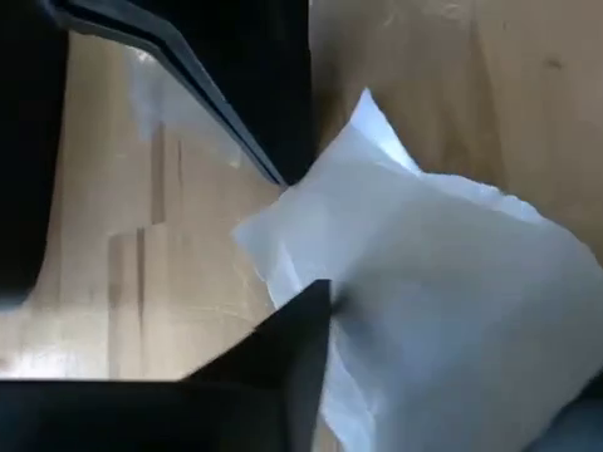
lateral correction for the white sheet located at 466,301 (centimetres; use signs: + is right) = +1.7
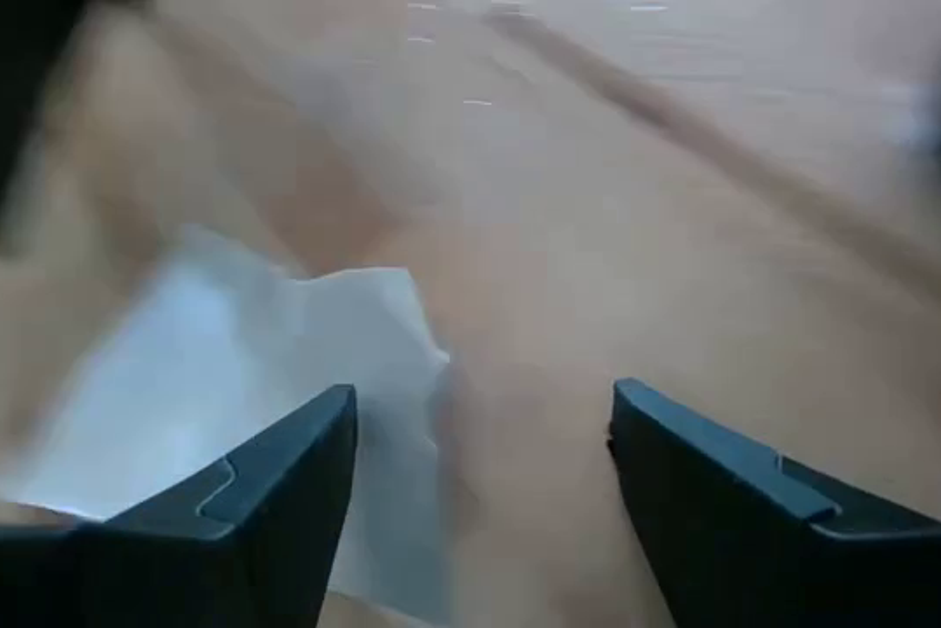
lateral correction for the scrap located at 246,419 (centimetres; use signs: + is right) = -5.3
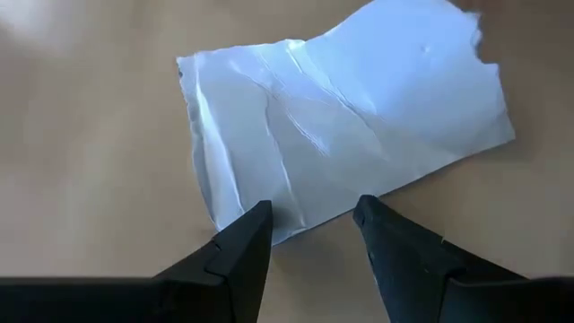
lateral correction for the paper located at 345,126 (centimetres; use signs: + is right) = +1.1
